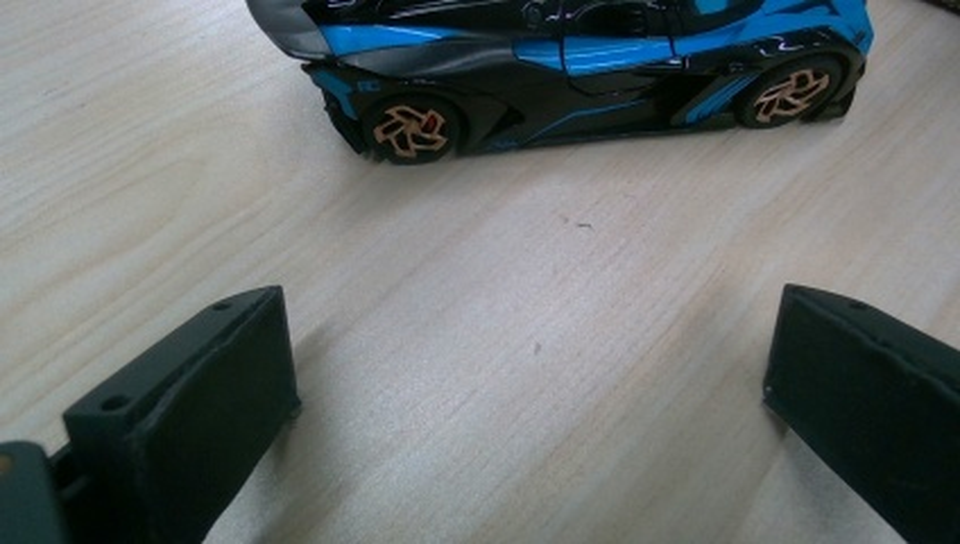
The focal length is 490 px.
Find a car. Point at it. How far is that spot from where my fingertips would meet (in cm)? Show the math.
Where the fingertips would meet: pixel (522, 305), depth ≈ 11.4 cm
Car: pixel (578, 69), depth ≈ 10.4 cm
Forward = object depth − fingertip depth = 10.4 − 11.4 = -1.0 cm
Right of the fingertips ≈ 1.1 cm
Down from the fingertips ≈ -5.1 cm
Straight-line distance = √(forward² + right² + down²) = √((-1.0)² + 1.1² + (-5.1)²) = 5.3 cm
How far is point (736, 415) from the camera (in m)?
0.095
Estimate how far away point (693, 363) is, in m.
0.099
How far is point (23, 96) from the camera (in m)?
0.131
